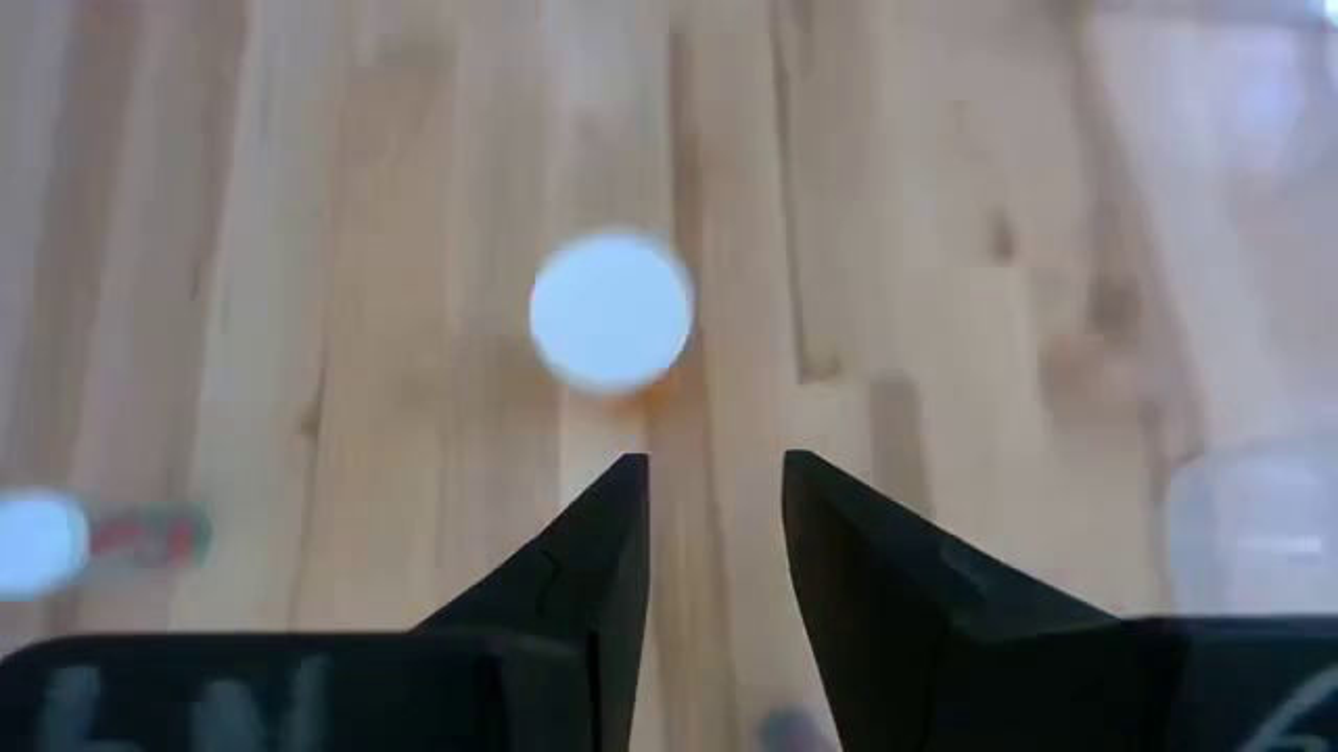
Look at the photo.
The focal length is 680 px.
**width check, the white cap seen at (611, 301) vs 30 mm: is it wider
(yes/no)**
Yes.

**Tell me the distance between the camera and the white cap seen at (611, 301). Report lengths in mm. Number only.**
188

